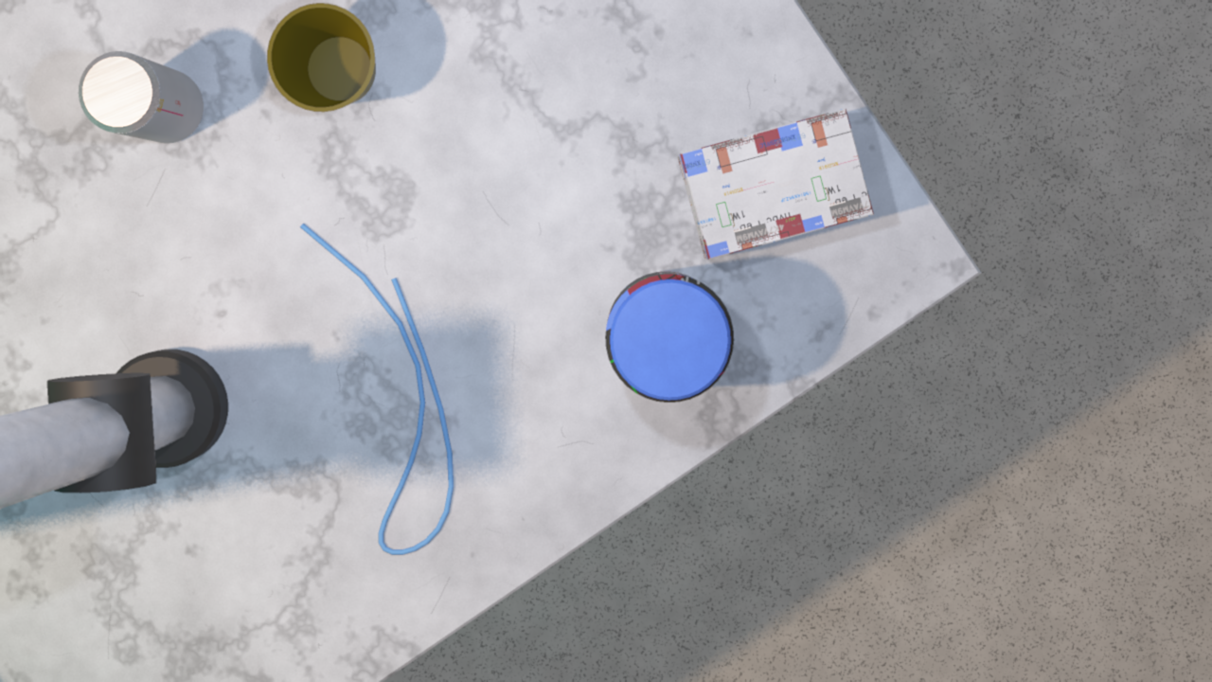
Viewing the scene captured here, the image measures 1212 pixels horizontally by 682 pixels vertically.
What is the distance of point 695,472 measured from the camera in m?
2.25

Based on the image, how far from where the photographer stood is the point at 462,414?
133.6 centimetres

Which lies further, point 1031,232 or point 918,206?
point 1031,232

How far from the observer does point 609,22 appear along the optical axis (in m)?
1.32

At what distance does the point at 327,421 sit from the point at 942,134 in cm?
112.2

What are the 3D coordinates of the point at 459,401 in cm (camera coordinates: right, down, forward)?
(-10.6, 4.4, 133.5)

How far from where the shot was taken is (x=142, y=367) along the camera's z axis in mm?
1301

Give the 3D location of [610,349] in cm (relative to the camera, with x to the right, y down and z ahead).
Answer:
(0.3, 0.6, 121.4)

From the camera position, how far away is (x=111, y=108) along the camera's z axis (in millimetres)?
1192

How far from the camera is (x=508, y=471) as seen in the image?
4.389 ft

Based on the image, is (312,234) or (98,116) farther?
(312,234)

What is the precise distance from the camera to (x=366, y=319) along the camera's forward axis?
1333 millimetres

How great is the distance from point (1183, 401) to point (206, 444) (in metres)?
1.36

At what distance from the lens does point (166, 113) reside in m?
1.22

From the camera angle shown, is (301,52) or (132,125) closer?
(132,125)

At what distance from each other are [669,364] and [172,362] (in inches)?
14.26

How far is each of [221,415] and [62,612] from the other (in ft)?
0.64
